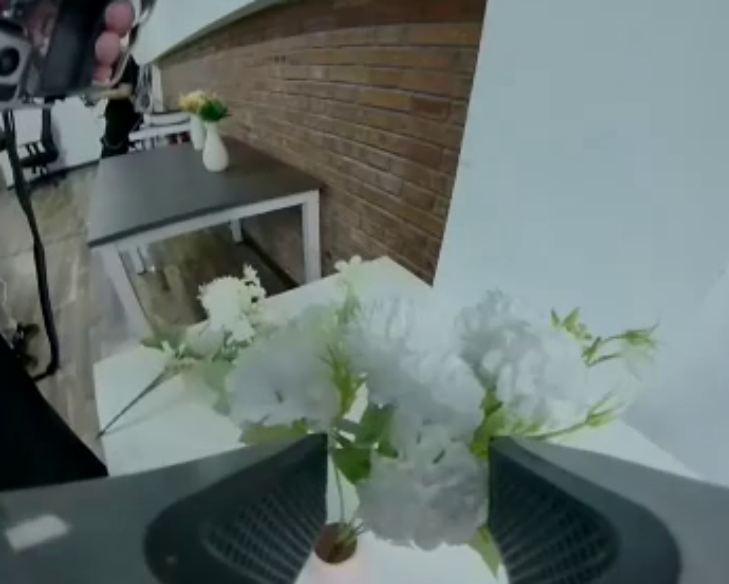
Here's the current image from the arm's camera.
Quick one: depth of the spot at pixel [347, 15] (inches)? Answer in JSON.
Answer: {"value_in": 28.8}
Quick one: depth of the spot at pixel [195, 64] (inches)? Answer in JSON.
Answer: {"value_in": 69.3}
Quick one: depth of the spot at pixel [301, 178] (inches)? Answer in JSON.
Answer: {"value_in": 44.6}
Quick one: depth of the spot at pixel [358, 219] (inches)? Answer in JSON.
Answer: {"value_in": 40.5}
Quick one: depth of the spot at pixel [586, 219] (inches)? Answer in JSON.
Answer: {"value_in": 13.1}
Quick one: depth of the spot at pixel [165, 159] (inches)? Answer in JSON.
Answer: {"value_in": 52.9}
